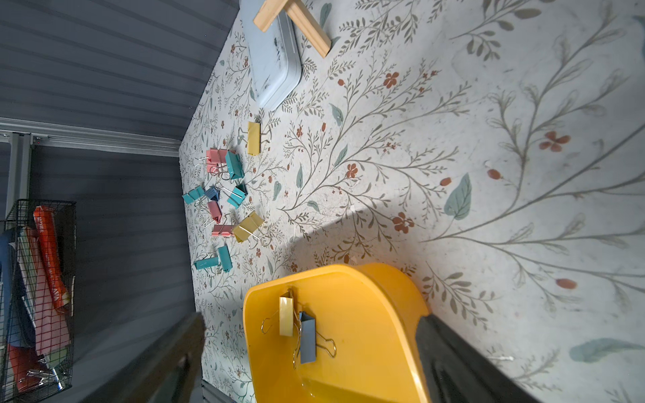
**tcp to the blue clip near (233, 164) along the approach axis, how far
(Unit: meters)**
0.359

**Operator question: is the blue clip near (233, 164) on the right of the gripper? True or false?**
False

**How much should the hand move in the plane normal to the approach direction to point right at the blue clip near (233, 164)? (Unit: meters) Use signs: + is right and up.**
(-0.157, -0.056)

